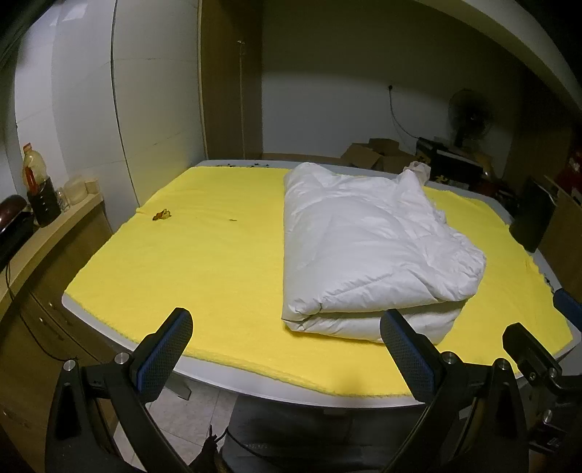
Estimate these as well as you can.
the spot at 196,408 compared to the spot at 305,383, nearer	The spot at 305,383.
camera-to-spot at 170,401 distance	25.2 in.
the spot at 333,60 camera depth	54.8 in.
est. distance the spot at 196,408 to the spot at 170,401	4.7 in.
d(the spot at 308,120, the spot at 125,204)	68.3 in.
